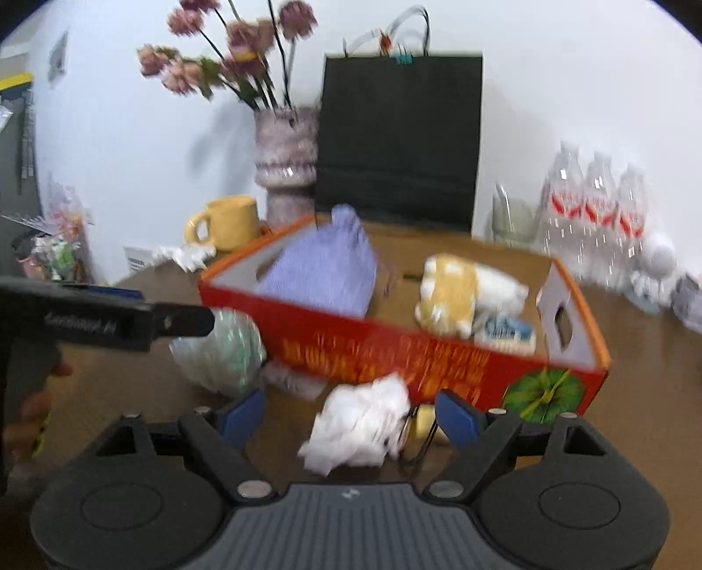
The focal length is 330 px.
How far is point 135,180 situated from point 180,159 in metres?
0.287

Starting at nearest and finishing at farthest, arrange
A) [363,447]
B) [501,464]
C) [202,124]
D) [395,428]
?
[501,464] → [363,447] → [395,428] → [202,124]

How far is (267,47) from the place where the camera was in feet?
1.172

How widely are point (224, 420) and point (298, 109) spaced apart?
1.725 ft

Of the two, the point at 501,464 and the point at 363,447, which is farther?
the point at 363,447

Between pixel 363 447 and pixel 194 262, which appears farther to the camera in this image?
pixel 194 262

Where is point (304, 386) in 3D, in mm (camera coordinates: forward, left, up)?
(251, 37, -56)

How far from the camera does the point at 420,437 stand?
212 mm

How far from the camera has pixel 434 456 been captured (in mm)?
201

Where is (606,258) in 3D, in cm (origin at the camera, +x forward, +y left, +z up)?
(42.1, -42.7, 9.7)

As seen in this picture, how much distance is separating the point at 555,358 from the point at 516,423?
237mm

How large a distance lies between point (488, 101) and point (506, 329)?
1.309 ft

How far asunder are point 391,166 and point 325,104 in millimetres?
148

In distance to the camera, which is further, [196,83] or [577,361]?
[196,83]

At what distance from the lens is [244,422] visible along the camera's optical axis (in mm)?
110

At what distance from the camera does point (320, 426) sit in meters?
0.187

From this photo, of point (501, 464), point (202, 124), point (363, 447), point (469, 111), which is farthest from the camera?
point (202, 124)

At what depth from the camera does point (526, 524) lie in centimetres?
4.2

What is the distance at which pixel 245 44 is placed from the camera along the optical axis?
334mm

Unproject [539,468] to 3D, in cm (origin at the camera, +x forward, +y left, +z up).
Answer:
(5.7, -4.1, -3.3)

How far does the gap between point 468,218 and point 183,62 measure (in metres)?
0.526

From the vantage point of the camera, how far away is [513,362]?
0.186 meters

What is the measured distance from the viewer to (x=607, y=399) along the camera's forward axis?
0.234 m
